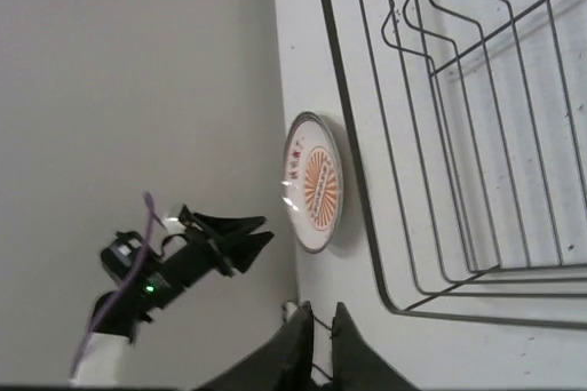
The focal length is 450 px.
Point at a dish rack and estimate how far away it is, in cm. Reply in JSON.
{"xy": [526, 116], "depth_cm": 36.7}
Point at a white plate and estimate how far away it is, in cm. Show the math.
Position in the image: (312, 167)
Endpoints: (312, 113), (312, 252)
Span in pixels = 252 - 113 = 139 px
Real span ~ 20.8 cm
Depth = focal length * real span / span in pixels = 450 * 20.8 / 139 = 67.3 cm
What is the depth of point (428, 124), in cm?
47.6
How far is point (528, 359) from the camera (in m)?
0.416
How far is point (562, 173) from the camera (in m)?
0.349
